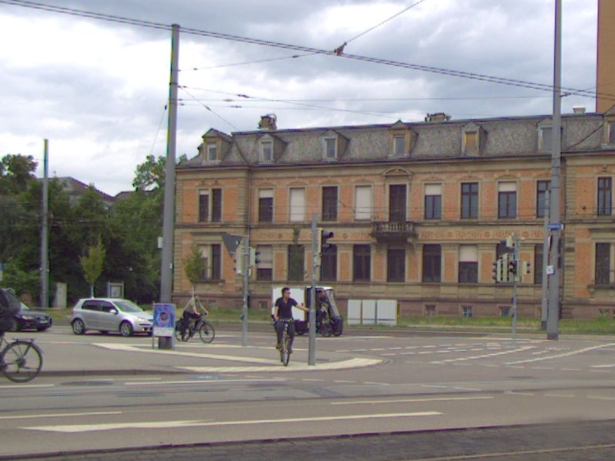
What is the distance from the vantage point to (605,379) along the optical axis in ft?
47.6

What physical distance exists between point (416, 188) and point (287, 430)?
49896mm

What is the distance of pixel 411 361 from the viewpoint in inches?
726

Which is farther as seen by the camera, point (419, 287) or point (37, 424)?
point (419, 287)

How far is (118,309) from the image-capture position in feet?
109

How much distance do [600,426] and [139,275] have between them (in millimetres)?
68901

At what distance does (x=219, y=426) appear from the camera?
8772 mm

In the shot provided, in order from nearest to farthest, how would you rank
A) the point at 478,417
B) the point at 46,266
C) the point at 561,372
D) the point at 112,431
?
1. the point at 112,431
2. the point at 478,417
3. the point at 561,372
4. the point at 46,266

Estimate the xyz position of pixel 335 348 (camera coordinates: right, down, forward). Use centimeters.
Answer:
(82, 323, 2290)

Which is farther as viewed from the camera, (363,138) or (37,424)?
(363,138)

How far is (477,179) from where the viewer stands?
5555 centimetres

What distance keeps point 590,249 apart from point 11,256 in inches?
1701

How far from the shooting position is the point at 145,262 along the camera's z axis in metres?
74.5

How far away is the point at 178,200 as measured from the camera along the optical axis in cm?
6386

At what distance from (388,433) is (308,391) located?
3.89m

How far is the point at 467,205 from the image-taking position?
56075 millimetres

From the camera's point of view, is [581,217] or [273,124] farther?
[273,124]

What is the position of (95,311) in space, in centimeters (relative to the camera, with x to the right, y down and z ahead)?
(-857, 319, 3346)

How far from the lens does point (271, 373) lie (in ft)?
50.1

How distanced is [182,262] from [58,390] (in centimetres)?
4041

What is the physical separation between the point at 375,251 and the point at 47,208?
84.4 ft

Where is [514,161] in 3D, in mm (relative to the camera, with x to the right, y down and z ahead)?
(14072, -4490, 54542)

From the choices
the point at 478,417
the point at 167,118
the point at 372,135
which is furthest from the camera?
the point at 372,135
